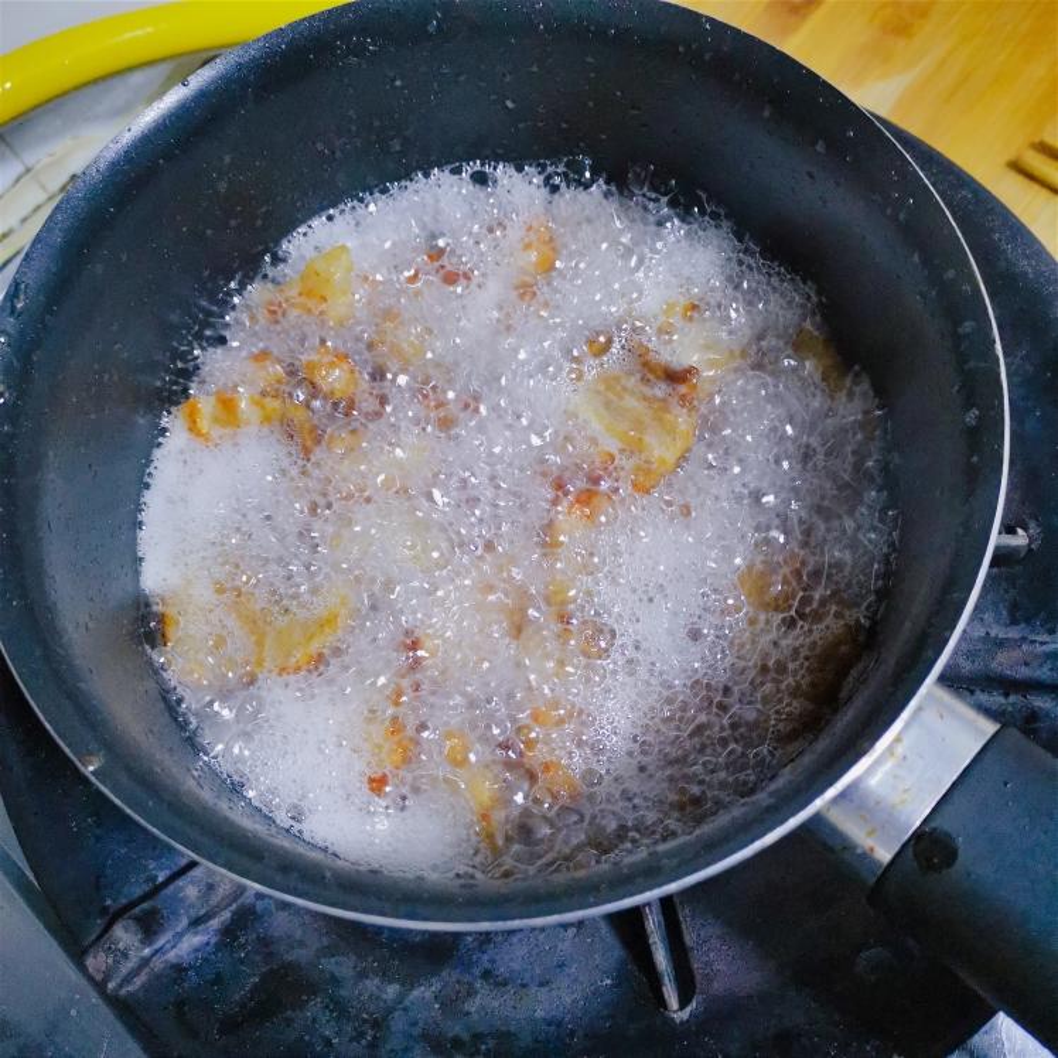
Quick one: depth of the pork rind piece at (x=640, y=423)? Answer in a sentence. It's 30.6cm away.
Along the viewing direction, how far away is the spot at pixel (x=573, y=105)? Answer in a sentence. I'd estimate 30.7cm.
From the camera, how far is the spot at pixel (x=116, y=896)? Answer in a sentence. I'd say 28.0cm.
For this image, determine the depth of the spot at pixel (x=699, y=318). Tell me briefly. Around 31.7cm.
How far is the spot at pixel (x=283, y=320) to the pork rind piece at (x=640, y=423)? Tell me briefly. 8.0cm
